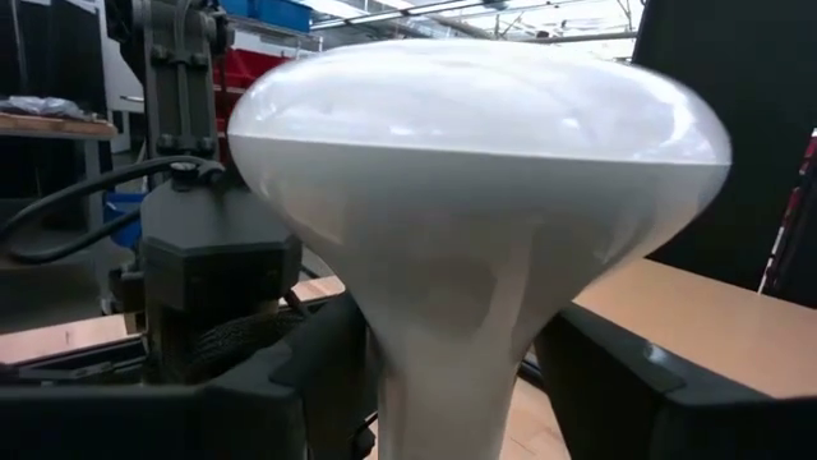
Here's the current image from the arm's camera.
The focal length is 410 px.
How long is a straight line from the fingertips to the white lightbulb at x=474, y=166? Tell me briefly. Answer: Roughly 5.6 centimeters.
